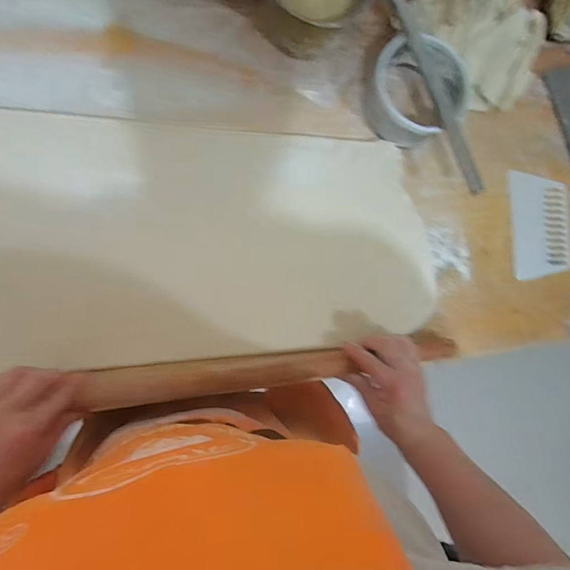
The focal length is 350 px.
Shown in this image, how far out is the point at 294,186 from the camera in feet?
1.635

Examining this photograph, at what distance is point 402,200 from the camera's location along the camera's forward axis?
1.653ft

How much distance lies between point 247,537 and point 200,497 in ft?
0.110

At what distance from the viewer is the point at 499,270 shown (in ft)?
1.765

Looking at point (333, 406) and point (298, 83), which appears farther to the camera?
point (333, 406)

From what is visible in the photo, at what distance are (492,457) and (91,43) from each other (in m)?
1.883

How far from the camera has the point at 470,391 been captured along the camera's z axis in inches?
60.16

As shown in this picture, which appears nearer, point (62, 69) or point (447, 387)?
point (62, 69)

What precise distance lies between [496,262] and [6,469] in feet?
2.086

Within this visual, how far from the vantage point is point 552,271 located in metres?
0.546

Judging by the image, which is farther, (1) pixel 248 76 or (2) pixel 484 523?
(1) pixel 248 76

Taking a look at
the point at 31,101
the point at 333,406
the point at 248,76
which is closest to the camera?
the point at 31,101

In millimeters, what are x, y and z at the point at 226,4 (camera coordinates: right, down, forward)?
(-76, -367, 463)

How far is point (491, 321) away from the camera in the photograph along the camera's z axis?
534 mm

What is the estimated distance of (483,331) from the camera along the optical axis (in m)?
0.526

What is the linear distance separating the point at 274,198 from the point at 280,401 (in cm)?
34.4

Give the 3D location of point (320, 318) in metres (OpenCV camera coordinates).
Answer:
(0.050, 0.048, 0.508)

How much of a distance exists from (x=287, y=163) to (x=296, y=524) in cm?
42.7

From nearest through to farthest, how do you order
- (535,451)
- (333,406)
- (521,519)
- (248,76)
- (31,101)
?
(521,519) < (31,101) < (248,76) < (333,406) < (535,451)

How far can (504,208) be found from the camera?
0.525m

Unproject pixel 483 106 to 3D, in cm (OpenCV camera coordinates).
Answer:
(29.5, -26.5, 52.6)

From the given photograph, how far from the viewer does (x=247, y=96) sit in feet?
1.567

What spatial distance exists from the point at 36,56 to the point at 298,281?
0.414 metres
